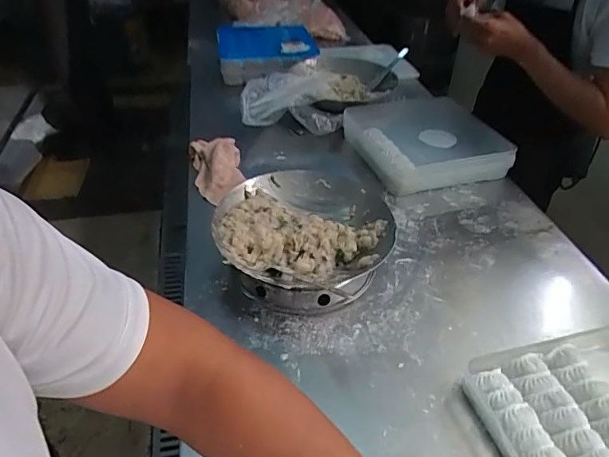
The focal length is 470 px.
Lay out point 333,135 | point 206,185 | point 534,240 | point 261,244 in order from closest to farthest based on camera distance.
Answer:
point 261,244 → point 534,240 → point 206,185 → point 333,135

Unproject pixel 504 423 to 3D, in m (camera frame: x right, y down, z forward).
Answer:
(0.240, 0.233, 0.561)

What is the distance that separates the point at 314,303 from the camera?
0.729 m

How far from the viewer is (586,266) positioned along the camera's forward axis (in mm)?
828

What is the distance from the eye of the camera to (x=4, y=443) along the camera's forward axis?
241mm

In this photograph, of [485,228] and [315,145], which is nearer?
[485,228]

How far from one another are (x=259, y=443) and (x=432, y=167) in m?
0.728

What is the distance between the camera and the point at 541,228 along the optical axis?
2.949ft

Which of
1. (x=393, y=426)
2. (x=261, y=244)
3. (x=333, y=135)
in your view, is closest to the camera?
(x=393, y=426)

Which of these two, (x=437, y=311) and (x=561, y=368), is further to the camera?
(x=437, y=311)

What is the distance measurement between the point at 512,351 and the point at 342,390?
9.45 inches

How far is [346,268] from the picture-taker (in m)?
0.766

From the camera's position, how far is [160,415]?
1.177 ft

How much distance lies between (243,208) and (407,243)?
12.04 inches

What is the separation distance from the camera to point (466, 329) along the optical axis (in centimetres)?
71.0

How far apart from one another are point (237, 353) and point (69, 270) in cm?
15.7

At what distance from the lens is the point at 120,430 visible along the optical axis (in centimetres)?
146.7

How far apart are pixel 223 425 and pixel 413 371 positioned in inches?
14.24

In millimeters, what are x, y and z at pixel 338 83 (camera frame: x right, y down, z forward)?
(97, -409, 1316)

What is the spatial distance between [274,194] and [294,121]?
1.326ft

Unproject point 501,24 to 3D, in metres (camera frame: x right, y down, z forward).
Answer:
(0.416, -0.431, 0.986)

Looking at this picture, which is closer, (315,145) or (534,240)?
(534,240)

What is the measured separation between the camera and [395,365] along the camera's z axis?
2.153 ft
